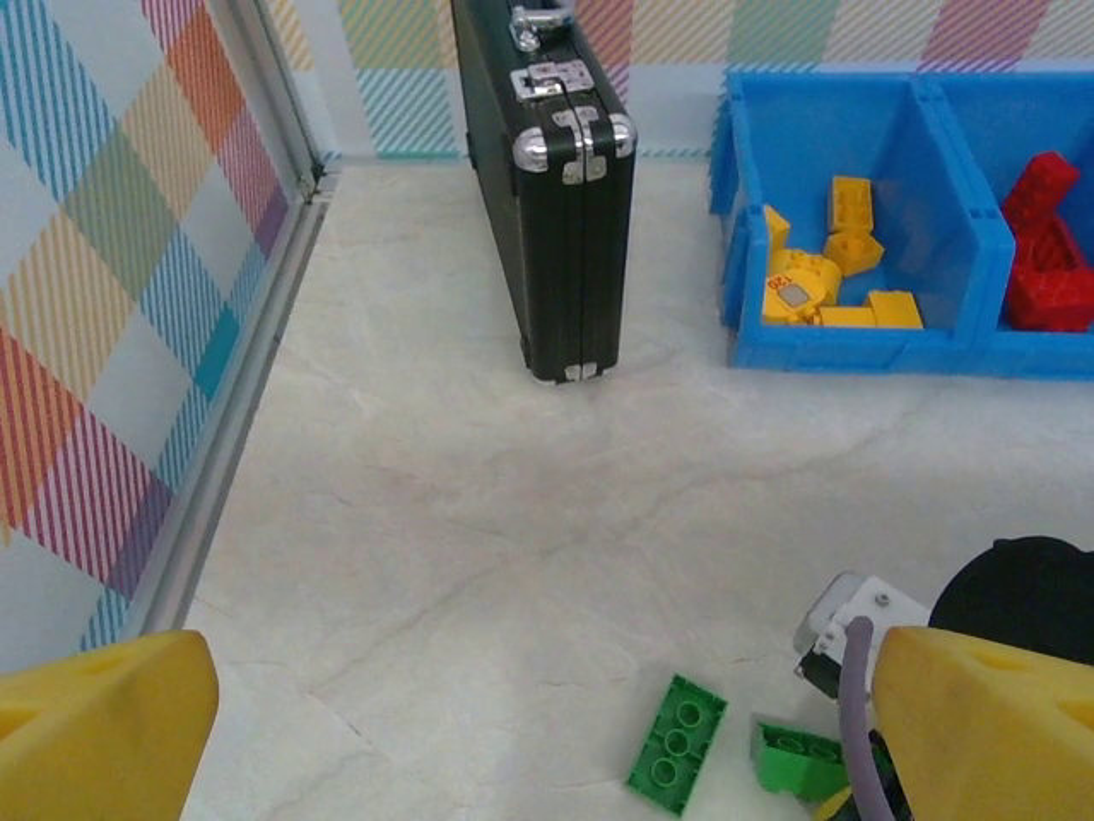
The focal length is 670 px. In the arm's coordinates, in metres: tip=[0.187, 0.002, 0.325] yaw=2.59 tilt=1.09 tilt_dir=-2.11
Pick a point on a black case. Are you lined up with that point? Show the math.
Black case: pixel (552, 141)
Spot straight below the gripper: below the image
Offset right in the image: about 0.006 m
Offset up in the image: about 0.281 m
Image right, in the arm's axes = (cos(yaw), sin(yaw)) = (cos(2.59), sin(2.59)) = (-0.852, 0.524)
Image up, in the arm's axes = (-sin(yaw), cos(yaw)) = (-0.524, -0.852)
Move = offset right * image right + offset up * image up = 0.006 * (-0.852, 0.524) + 0.281 * (-0.524, -0.852) = (-0.152, -0.236) m
Goal = tip + move = (0.187, 0.002) + (-0.152, -0.236) = (0.035, -0.234) m
Distance to move = sqrt((-0.152)^2 + (-0.236)^2) = 0.281 m
Lined up (within 0.02 m)? 0.281 >= 0.02, so no
